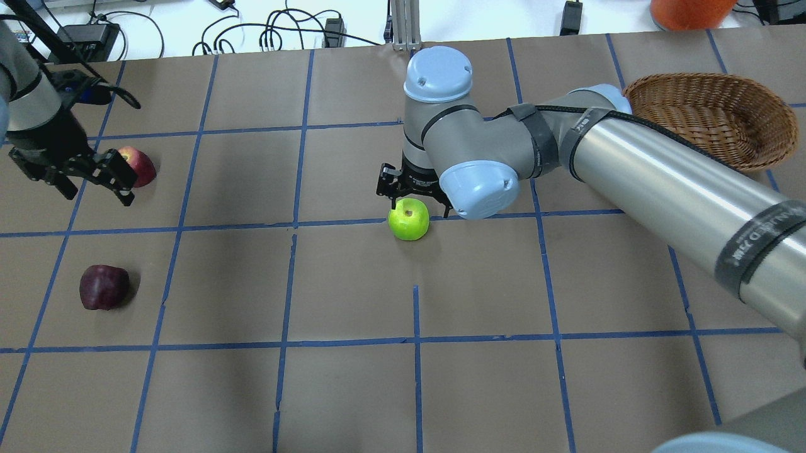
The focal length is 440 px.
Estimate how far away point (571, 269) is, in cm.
82.7
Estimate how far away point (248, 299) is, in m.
0.833
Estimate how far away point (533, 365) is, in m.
0.758
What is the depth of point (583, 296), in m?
0.801
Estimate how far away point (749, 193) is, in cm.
31.1
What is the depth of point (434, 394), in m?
0.745
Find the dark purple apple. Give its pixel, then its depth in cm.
(102, 286), 79.0 cm
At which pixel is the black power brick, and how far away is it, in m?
(332, 40), 1.168 m
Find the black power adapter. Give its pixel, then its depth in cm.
(571, 19), 115.7 cm
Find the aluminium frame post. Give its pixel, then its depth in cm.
(406, 34), 102.6 cm
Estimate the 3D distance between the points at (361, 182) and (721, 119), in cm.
76.4
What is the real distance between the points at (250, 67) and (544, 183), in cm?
75.6
